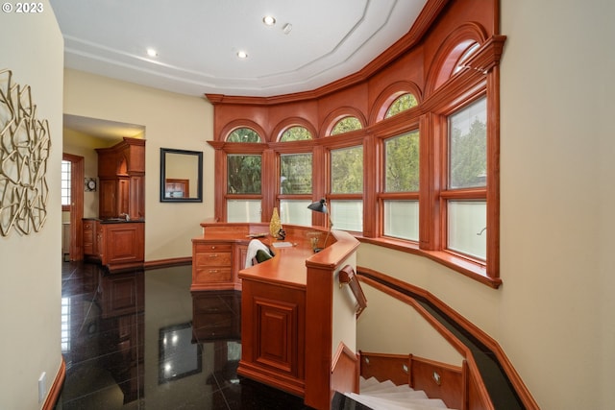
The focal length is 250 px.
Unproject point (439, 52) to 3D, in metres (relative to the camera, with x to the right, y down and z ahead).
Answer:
(1.38, -1.59, 2.62)

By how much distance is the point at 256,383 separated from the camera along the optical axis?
179 centimetres

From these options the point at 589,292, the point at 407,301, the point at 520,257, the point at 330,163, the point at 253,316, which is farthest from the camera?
the point at 330,163

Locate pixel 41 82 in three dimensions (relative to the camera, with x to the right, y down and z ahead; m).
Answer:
(-1.47, -0.68, 1.39)

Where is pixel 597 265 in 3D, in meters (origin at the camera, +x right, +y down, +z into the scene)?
(1.13, 0.24, 0.98)

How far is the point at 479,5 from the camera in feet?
6.63

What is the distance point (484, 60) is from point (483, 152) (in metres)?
0.72

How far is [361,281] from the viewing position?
11.6ft

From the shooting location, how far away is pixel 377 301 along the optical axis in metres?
3.32

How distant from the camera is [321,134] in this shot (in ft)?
15.1

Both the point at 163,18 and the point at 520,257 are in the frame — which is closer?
the point at 520,257

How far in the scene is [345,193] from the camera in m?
4.35

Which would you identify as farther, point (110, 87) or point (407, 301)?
point (110, 87)

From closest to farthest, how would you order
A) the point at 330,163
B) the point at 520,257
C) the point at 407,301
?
the point at 520,257, the point at 407,301, the point at 330,163

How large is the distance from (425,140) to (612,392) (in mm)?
2419

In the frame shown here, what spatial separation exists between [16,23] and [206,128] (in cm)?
410

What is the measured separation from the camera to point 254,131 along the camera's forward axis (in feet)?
17.0

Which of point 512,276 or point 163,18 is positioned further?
point 163,18

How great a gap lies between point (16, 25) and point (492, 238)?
291cm

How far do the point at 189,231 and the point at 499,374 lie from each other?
5.00m

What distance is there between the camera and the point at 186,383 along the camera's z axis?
1.79 m

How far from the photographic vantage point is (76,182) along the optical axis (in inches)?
210

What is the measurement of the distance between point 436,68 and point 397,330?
2.99m
